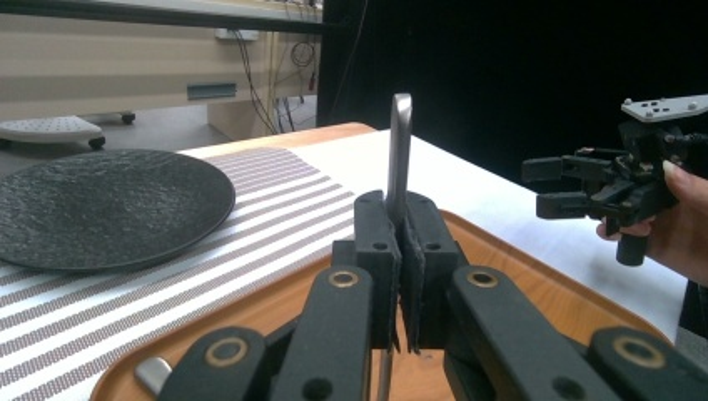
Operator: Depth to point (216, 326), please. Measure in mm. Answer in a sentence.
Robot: Point (216, 326) has a depth from the camera of 262 millimeters.
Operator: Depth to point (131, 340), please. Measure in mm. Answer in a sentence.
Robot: Point (131, 340) has a depth from the camera of 243 millimeters.
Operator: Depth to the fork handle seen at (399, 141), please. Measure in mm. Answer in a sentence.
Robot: The fork handle seen at (399, 141) has a depth from the camera of 87 millimeters.
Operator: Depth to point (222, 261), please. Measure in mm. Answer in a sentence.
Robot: Point (222, 261) has a depth from the camera of 323 millimeters.
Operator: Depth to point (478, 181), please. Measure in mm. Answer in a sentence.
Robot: Point (478, 181) has a depth from the camera of 578 millimeters.
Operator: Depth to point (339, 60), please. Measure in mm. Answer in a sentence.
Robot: Point (339, 60) has a depth from the camera of 1515 millimeters.
